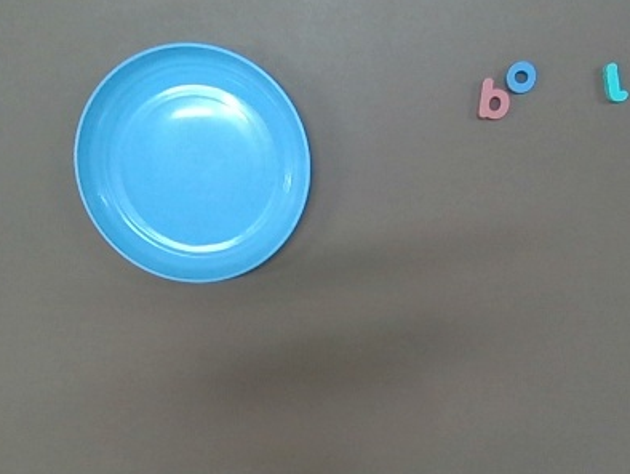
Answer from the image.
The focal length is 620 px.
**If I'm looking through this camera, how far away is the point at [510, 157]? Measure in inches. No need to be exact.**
22 inches

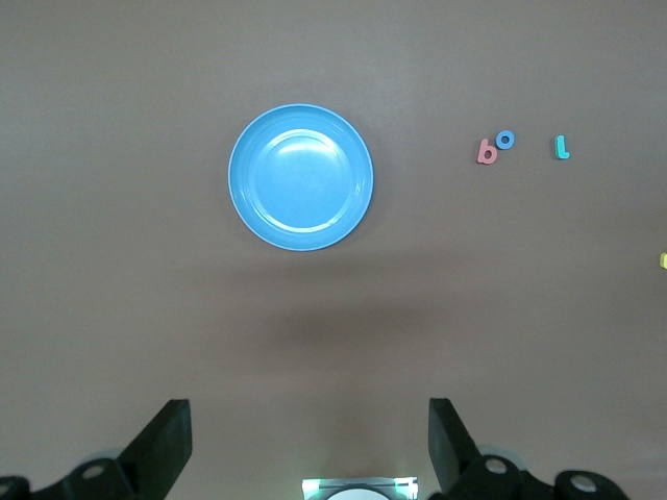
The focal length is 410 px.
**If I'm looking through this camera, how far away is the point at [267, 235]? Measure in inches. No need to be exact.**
23 inches

